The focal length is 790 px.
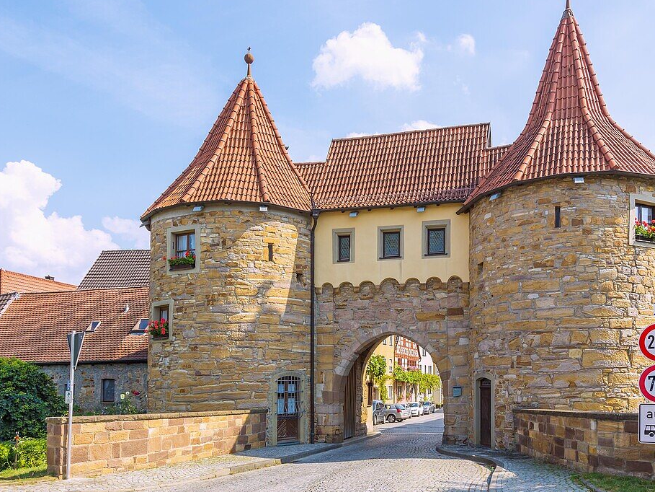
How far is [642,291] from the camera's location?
1841cm

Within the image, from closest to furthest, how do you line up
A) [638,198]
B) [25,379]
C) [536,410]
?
[536,410] < [638,198] < [25,379]

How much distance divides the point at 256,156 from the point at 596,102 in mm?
9754

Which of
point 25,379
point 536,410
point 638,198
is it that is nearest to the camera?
point 536,410

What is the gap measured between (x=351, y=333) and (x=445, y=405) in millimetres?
3394

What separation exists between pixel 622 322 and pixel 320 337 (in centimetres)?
880

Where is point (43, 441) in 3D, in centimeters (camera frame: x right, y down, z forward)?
(-670, 461, 1865)

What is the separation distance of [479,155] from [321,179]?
5.01 metres

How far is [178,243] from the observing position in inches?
888

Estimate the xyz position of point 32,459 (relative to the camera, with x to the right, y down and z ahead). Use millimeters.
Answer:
(-6659, 4810, 17868)

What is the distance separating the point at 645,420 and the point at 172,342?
45.6 ft

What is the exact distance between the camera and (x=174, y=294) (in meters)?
22.1

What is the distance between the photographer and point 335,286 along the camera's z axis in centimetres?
2336

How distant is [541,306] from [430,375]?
57709mm

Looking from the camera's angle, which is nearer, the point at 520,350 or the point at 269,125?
the point at 520,350

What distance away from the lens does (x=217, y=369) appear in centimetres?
2119

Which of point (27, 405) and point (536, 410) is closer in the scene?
point (536, 410)

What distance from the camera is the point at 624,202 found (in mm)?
18679

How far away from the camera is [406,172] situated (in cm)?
2421

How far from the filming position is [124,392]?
1068 inches

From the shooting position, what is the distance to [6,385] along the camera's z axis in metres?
22.0

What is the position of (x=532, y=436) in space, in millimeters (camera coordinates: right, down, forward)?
(4214, 3924, 16234)

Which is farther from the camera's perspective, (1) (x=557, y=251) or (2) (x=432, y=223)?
(2) (x=432, y=223)
